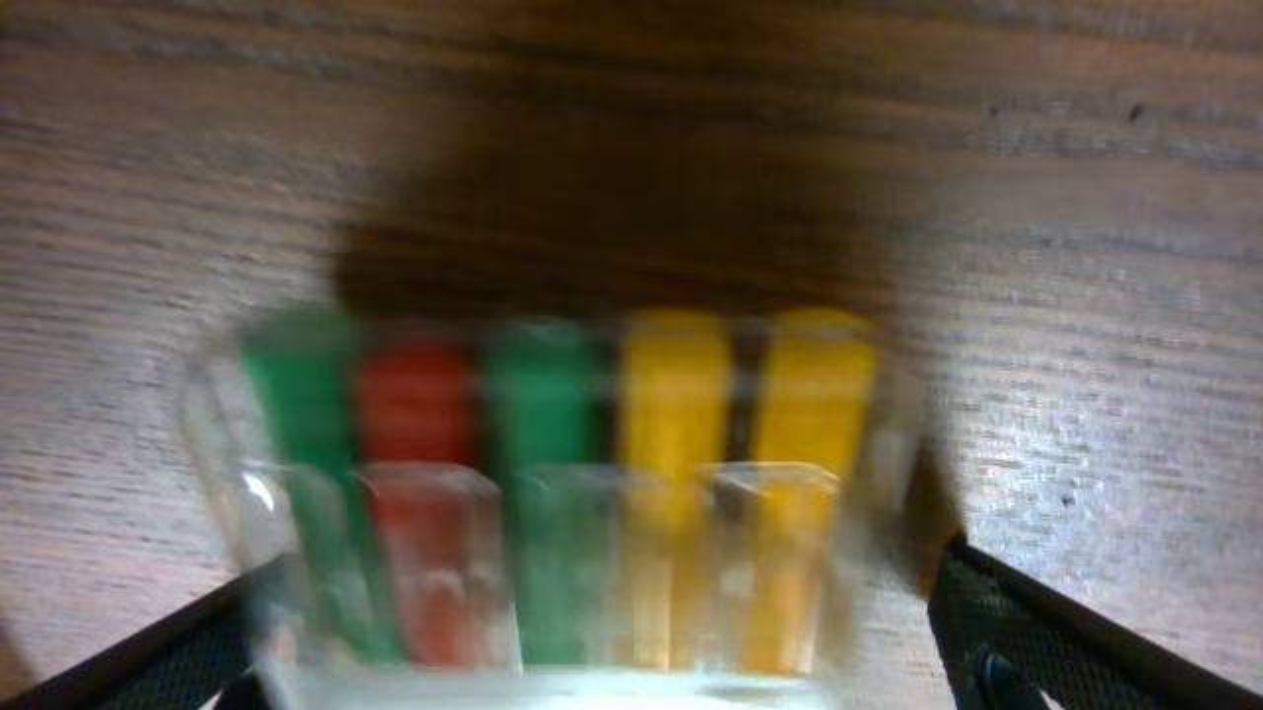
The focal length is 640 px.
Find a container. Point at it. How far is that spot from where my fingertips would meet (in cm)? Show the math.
Where the fingertips would meet: at (626, 583), depth ≈ 9.5 cm
Container: at (555, 505), depth ≈ 6.4 cm
Ahead = object depth - fingertip depth = 6.4 - 9.5 = -3.1 cm
Right of the fingertips ≈ -0.7 cm
Down from the fingertips ≈ -1.9 cm
Distance = √(ahead² + right² + down²) = √((-3.1)² + (-0.7)² + (-1.9)²) = 3.7 cm
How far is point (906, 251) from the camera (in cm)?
7.3
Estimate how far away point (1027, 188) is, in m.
0.069
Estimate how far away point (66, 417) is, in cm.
8.7
